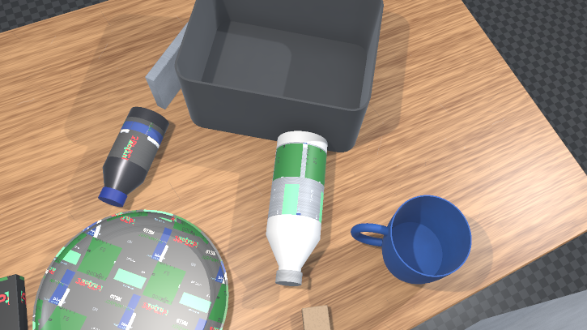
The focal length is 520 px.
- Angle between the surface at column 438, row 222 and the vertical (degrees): 6
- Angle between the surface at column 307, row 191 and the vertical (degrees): 70
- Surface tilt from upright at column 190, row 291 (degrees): 90
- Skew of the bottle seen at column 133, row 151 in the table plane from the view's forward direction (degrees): 12
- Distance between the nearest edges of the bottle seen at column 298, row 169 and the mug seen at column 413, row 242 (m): 0.04
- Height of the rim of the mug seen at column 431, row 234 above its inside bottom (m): 0.09
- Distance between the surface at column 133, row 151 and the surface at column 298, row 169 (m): 0.20
